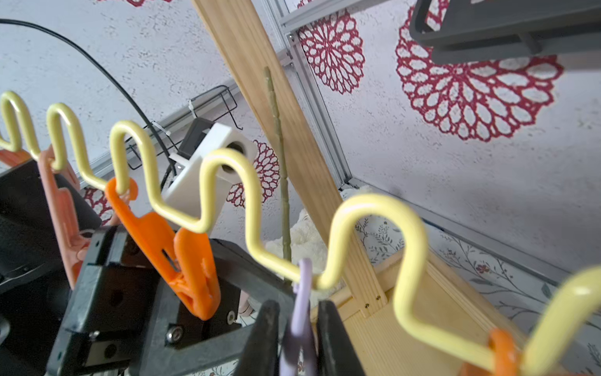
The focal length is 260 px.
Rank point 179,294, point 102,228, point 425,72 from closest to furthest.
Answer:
1. point 179,294
2. point 102,228
3. point 425,72

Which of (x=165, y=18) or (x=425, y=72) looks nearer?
(x=425, y=72)

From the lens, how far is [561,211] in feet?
1.186

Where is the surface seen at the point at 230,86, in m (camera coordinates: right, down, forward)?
(-0.157, -0.213, 0.566)

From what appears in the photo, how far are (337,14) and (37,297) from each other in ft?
1.713

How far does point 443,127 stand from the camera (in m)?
0.426

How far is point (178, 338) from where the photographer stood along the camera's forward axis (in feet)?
0.424

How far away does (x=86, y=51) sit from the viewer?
0.440 metres

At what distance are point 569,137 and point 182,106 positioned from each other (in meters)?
0.633

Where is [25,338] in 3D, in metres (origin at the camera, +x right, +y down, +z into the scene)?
(-0.173, 0.087, 0.168)

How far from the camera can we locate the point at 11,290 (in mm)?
165

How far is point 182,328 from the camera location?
12.9 cm

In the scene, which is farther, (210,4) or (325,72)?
(325,72)

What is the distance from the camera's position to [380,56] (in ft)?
1.449

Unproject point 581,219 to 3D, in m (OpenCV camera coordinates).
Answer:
(0.367, 0.037, 0.348)

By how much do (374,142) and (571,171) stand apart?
13.01 inches

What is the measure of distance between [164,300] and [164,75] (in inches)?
20.52

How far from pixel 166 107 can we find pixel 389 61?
17.85 inches

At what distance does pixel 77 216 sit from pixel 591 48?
345mm

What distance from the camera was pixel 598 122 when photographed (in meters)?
0.273

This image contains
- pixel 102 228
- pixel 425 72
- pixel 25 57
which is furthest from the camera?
pixel 25 57

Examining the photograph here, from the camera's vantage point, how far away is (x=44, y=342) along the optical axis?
0.577 feet

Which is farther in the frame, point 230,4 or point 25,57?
point 25,57
